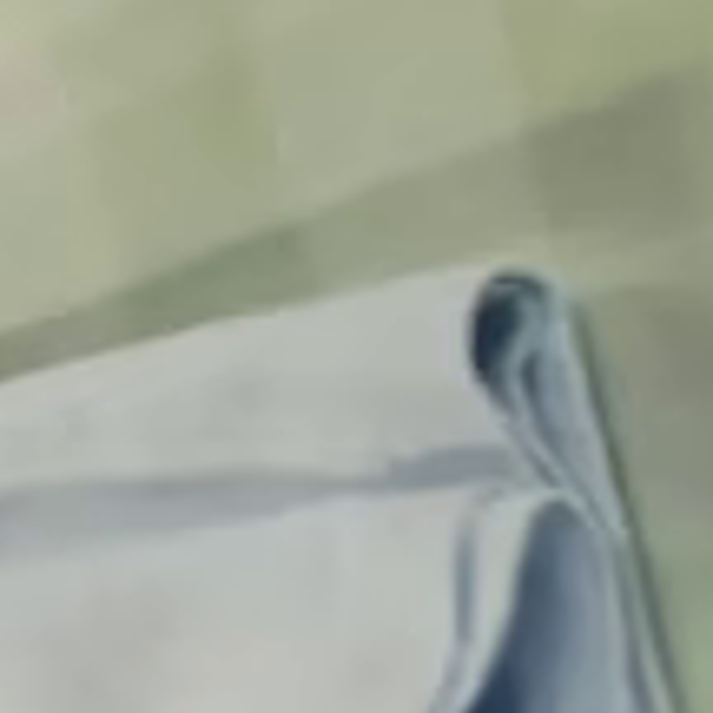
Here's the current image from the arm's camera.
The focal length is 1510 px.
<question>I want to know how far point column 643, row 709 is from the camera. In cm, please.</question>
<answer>Somewhere near 20.1 centimetres.</answer>
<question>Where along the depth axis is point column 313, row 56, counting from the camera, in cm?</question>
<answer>21.0 centimetres from the camera.</answer>
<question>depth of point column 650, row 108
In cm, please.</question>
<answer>The depth is 18.1 centimetres.</answer>
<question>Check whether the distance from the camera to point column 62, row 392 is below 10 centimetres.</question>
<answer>No.</answer>
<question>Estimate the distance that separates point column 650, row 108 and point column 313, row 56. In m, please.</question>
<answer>Approximately 0.051 metres.</answer>
